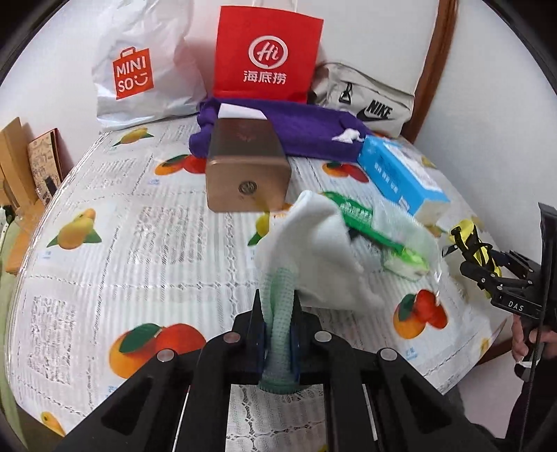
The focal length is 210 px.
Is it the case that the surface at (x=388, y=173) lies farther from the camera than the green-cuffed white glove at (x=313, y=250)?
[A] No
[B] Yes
B
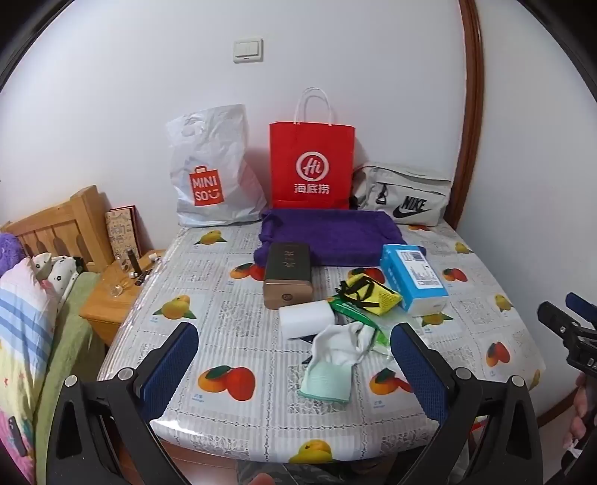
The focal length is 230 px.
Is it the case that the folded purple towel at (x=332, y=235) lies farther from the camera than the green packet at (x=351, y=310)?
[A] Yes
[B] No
A
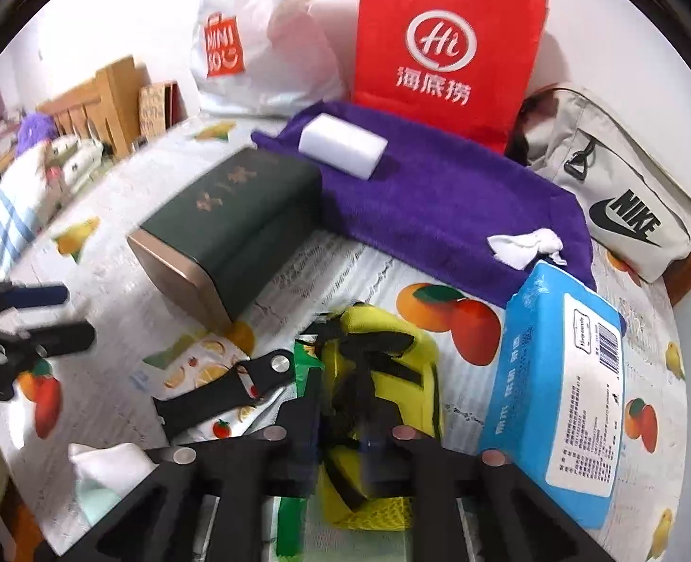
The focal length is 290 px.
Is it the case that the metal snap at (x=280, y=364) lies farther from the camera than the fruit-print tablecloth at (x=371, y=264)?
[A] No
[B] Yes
A
